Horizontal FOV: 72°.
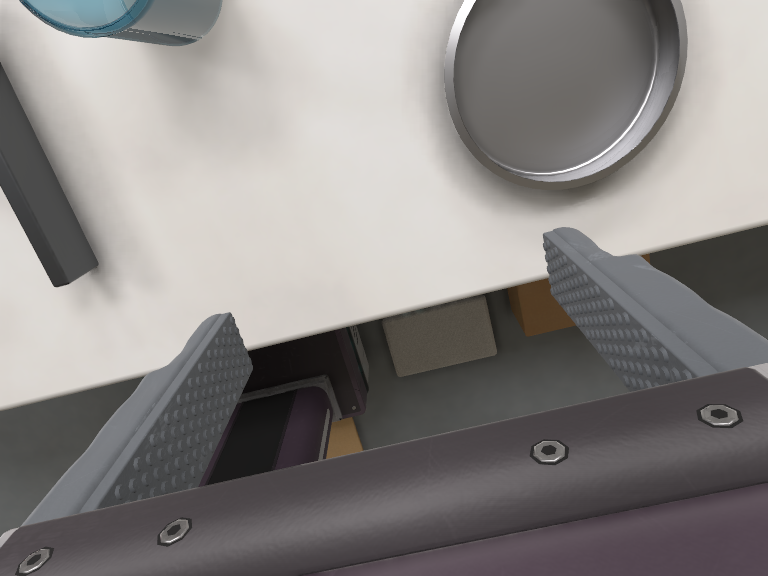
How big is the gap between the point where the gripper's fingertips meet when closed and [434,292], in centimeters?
34.1

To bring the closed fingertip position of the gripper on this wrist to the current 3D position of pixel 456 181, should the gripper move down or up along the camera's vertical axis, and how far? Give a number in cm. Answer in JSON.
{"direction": "up", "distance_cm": 10.4}

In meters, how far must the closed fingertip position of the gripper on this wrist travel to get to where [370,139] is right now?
0.317

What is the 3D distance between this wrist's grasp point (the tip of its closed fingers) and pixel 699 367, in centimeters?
10.9

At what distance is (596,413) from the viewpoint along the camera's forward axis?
0.070 m

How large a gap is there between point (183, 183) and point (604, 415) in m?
0.481

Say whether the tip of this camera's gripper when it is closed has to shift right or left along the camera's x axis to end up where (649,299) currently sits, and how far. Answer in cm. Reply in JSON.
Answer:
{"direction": "right", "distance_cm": 5.6}

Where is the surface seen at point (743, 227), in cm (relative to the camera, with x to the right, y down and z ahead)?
(34.3, -5.8, 49.9)

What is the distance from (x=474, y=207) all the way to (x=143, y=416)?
406 millimetres

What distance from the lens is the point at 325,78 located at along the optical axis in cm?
45.2

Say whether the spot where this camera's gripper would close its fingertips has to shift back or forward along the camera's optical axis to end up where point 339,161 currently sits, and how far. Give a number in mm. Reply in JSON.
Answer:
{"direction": "forward", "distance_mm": 291}

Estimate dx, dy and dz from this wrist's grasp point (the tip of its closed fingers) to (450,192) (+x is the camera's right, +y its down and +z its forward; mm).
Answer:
(59, -94, 301)

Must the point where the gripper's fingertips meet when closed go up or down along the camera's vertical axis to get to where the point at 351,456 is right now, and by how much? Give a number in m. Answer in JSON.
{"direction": "down", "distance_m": 0.019}

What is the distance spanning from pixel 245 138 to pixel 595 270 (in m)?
0.399

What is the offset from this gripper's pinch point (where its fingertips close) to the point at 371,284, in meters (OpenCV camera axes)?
(-0.015, -0.009, 0.335)

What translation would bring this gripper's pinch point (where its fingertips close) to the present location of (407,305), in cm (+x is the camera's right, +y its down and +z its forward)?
(2.1, 1.2, 34.3)

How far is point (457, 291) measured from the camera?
20.58 inches

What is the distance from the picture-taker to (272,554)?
6.2cm

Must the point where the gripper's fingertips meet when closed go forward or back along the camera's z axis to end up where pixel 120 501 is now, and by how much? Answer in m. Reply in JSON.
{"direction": "back", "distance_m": 0.079}

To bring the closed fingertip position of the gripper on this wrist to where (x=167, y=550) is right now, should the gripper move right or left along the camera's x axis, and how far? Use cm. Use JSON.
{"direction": "left", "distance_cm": 3.0}
